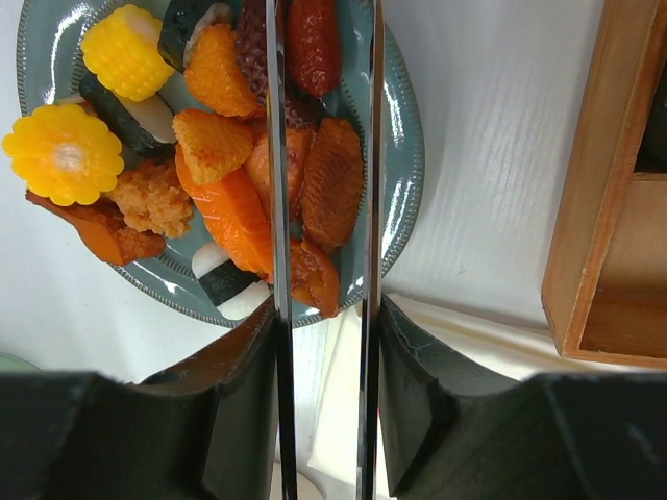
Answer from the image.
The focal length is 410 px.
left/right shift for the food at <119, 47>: left 9.1 centimeters
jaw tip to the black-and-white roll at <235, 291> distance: 9.4 centimeters
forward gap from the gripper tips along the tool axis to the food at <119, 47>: 9.8 centimeters
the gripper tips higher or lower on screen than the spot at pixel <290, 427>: higher
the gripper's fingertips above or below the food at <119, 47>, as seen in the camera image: below
